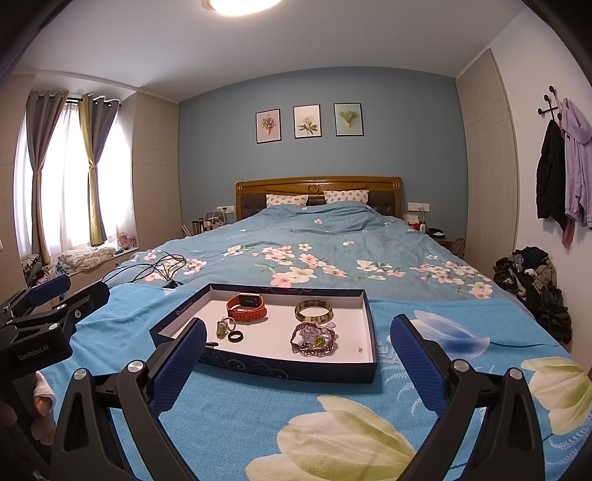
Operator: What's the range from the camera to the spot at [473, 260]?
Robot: Close to 75.7 inches.
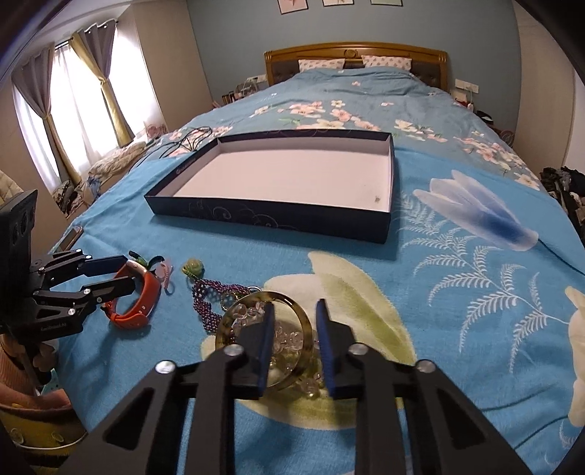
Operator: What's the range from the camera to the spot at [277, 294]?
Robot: Close to 5.4 inches.
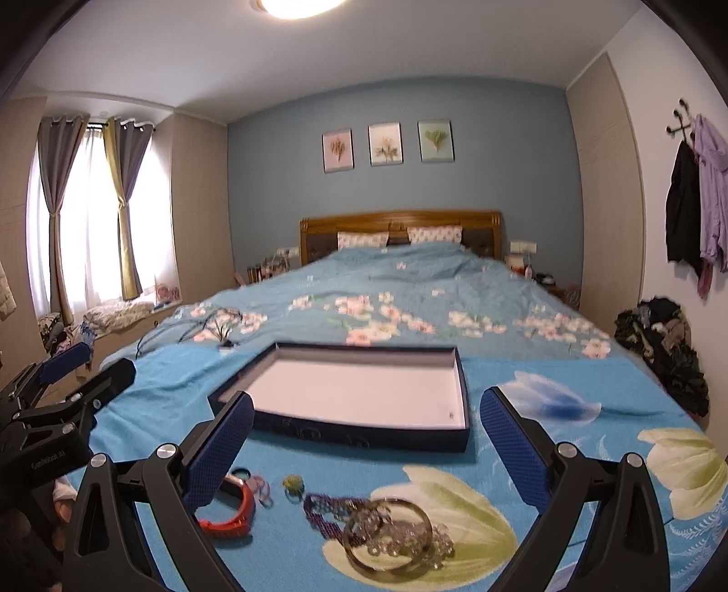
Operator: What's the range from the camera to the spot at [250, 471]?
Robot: Close to 8.7 inches.
